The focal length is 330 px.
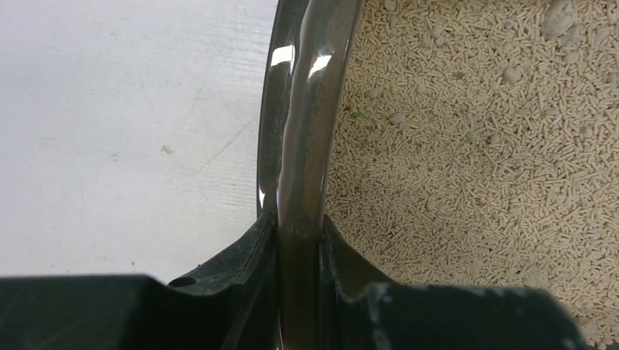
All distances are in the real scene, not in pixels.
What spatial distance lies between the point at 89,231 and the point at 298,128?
22.4 cm

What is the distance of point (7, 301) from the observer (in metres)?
0.033

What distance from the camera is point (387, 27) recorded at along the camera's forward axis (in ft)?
0.612

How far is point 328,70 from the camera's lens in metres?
0.111

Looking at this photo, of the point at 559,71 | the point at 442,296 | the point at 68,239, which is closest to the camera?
the point at 442,296

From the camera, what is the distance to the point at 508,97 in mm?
184

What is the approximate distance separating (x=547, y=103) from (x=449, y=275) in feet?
0.381

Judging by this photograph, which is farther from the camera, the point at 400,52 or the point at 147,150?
the point at 147,150

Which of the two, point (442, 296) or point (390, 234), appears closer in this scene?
point (442, 296)

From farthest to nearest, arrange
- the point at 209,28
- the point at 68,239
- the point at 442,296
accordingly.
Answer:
the point at 68,239 → the point at 209,28 → the point at 442,296

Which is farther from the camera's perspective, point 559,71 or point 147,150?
point 147,150

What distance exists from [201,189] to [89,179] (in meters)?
0.087

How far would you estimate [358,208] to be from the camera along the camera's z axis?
207mm

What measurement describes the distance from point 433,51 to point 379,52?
0.097 feet

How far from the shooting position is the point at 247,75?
21.1cm

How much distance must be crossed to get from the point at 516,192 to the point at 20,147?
13.47 inches

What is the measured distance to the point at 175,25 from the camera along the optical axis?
20.9 centimetres

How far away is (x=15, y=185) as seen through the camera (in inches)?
9.83

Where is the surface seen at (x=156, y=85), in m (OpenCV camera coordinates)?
(-0.102, -0.059, 0.219)

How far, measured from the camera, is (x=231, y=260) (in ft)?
0.291

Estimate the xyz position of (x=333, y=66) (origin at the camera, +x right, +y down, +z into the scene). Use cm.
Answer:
(0.8, -3.6, 11.1)

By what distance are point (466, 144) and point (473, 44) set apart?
5.5 centimetres

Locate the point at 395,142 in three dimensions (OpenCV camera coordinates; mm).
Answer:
(51, -19, 196)
